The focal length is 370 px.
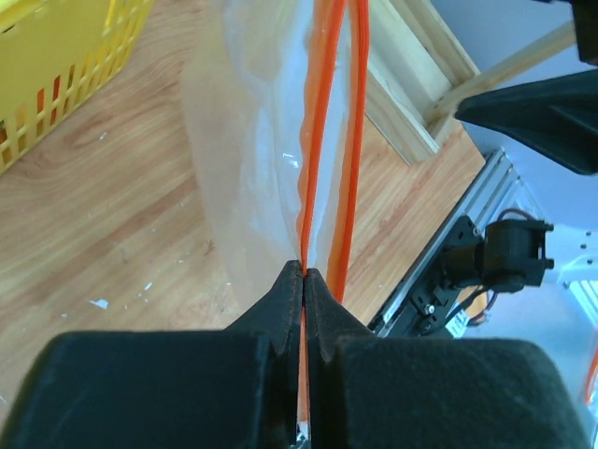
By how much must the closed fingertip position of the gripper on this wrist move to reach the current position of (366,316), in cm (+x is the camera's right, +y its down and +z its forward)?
(8.0, 9.6, 32.0)

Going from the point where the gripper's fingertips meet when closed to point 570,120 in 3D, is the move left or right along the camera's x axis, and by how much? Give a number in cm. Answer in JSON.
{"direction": "right", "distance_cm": 11.8}

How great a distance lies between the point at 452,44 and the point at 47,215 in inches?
25.31

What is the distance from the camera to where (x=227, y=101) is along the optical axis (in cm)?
27.3

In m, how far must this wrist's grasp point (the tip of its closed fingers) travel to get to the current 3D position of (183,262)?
0.25

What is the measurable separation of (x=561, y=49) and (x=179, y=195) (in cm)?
48.0

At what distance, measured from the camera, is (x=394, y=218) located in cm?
53.0

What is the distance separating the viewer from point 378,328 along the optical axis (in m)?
0.47

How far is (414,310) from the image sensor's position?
512 mm

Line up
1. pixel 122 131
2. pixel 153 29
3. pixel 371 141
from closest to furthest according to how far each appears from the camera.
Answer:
1. pixel 122 131
2. pixel 153 29
3. pixel 371 141

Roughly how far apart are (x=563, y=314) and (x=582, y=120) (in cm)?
72.1

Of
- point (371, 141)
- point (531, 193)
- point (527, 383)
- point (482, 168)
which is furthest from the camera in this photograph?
point (531, 193)

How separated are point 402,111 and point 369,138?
59mm

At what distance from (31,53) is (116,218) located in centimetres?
17.5

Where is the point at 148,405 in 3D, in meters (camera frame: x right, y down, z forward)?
(-0.013, 0.015, 0.031)

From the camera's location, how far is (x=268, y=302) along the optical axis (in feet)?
0.33

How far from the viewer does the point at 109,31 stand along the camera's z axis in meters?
0.26

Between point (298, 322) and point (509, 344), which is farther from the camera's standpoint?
point (298, 322)

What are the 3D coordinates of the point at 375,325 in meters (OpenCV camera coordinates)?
(0.091, 0.127, 0.474)

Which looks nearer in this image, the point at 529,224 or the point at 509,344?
the point at 509,344

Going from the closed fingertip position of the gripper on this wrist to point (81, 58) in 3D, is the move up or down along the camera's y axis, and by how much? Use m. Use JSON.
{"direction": "up", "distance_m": 0.138}

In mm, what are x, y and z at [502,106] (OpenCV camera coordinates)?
(85, -53, 156)

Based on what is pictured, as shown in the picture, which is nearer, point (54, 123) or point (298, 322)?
point (298, 322)

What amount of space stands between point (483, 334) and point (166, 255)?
0.50m

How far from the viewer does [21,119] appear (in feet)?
0.81

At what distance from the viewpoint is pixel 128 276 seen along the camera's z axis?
33.8cm

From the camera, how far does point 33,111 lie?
25.4 cm
